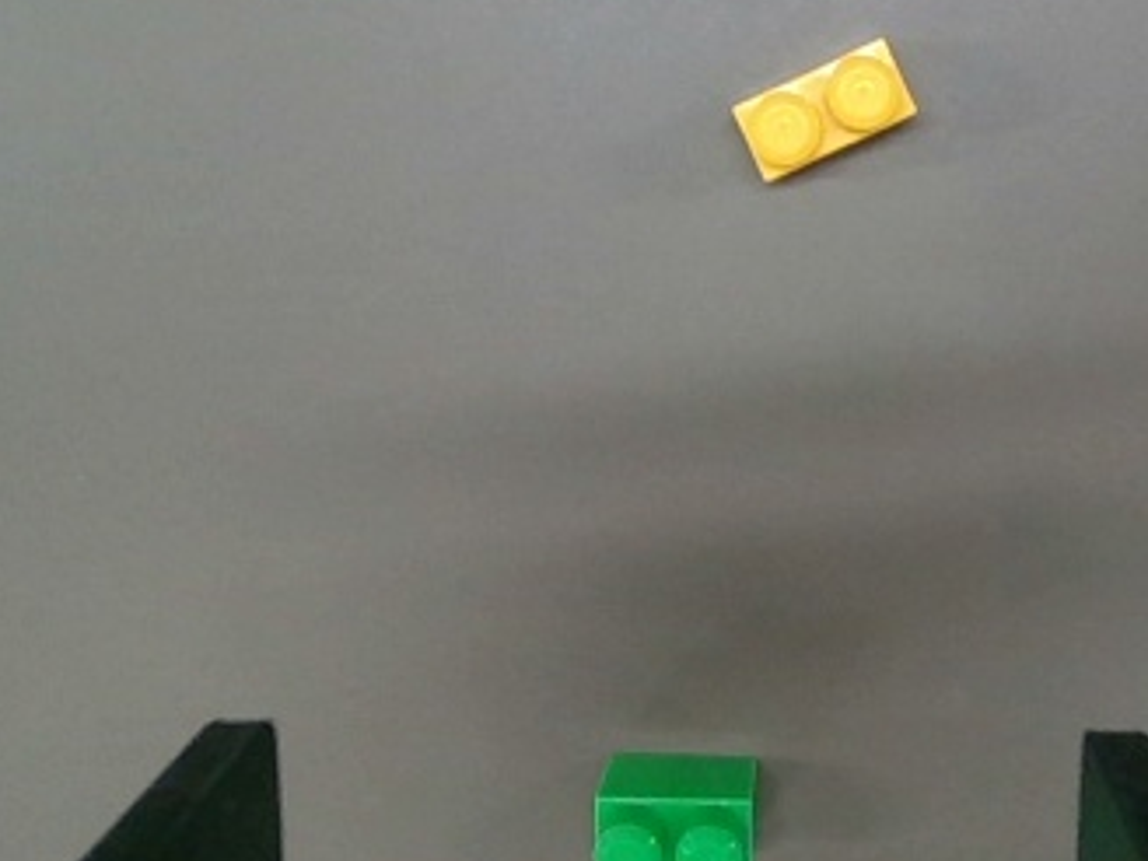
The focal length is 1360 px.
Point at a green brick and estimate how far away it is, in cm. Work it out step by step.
Location: (666, 806)
Edges: (596, 820), (754, 820)
Apparent size = 754 - 596 = 158 px
Actual size ≈ 6.1 cm
Distance from the camera = focal length * actual size / apparent size = 1360 * 6.1 / 158 = 52.5 cm
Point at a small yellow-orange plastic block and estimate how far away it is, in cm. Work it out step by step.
Location: (845, 103)
Edges: (751, 145), (900, 75)
Apparent size = sqrt((900 - 751)^2 + (145 - 75)^2) = 165 px
Actual size ≈ 6.0 cm
Distance from the camera = focal length * actual size / apparent size = 1360 * 6.0 / 165 = 49.5 cm
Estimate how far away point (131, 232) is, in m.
0.551
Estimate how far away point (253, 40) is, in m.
0.541
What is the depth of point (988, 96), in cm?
53.5
